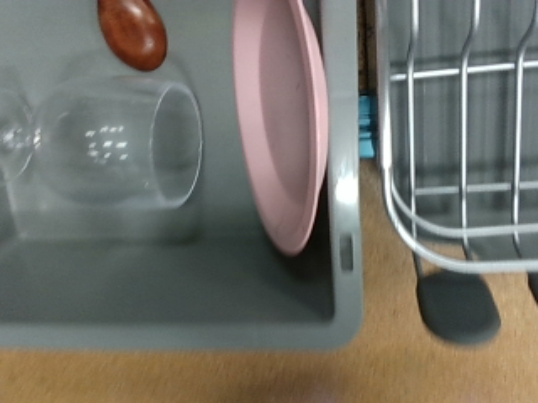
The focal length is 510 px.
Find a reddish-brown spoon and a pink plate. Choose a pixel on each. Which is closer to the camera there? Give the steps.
Reddish-brown spoon: pixel (131, 31), depth ~ 35.0 cm
Pink plate: pixel (283, 118), depth ~ 31.4 cm
Comparison: 31.4 < 35.0
Closer: pink plate
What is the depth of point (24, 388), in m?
0.532
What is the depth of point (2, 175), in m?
0.403
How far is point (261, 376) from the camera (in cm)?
49.0
